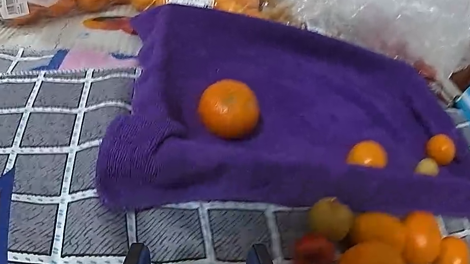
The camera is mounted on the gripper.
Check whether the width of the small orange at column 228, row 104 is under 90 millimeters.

Yes.

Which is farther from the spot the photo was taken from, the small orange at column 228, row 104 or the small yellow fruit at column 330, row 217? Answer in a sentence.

Of the two, the small orange at column 228, row 104 and the small yellow fruit at column 330, row 217, the farther is the small orange.

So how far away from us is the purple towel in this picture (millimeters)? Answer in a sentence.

From the lens, the purple towel is about 293 millimeters away.

